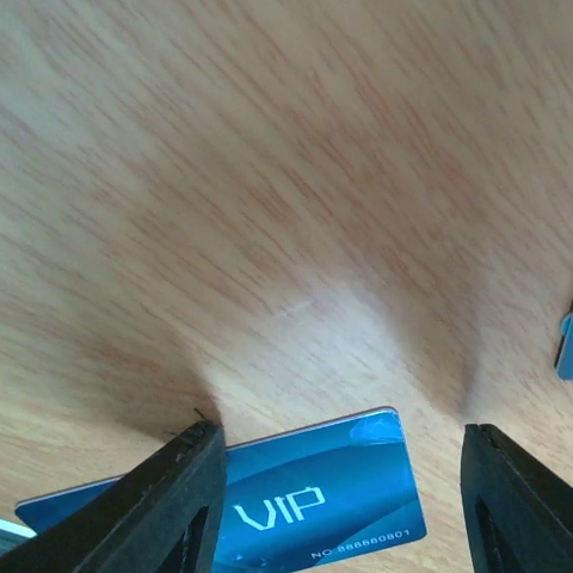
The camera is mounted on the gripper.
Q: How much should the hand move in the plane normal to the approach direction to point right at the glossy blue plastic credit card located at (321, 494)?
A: left 0.5 centimeters; down 2.1 centimeters
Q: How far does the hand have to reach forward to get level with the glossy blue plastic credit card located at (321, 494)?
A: 0.6 centimeters
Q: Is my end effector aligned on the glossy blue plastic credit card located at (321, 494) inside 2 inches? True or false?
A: true
